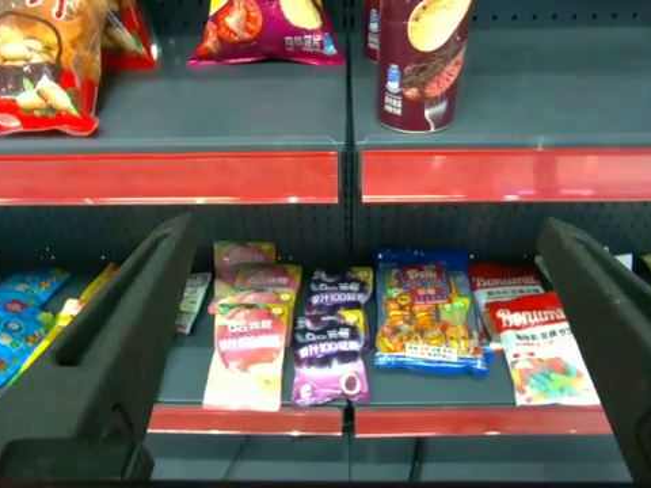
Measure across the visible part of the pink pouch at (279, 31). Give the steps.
Real span: about 13.6 cm
Edges: (203, 33), (332, 31)
Span in pixels = sqrt((332 - 203)^2 + (33 - 31)^2) = 129 px
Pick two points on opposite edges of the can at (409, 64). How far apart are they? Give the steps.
Real span: about 6.2 cm
Edges: (377, 63), (461, 67)
Span in pixels = sqrt((461 - 377)^2 + (67 - 63)^2) = 84 px
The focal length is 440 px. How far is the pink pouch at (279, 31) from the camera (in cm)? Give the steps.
Distance = focal length * real span / span in pixels = 440 * 13.6 / 129 = 46.4 cm
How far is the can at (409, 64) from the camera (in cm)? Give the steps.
Distance = focal length * real span / span in pixels = 440 * 6.2 / 84 = 32.5 cm
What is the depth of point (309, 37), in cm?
45.1
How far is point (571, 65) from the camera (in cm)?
44.4
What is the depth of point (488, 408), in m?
0.611
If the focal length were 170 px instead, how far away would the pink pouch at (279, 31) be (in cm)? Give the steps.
Distance = focal length * real span / span in pixels = 170 * 13.6 / 129 = 17.9 cm
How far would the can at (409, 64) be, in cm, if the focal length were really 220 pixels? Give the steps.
Distance = focal length * real span / span in pixels = 220 * 6.2 / 84 = 16.2 cm
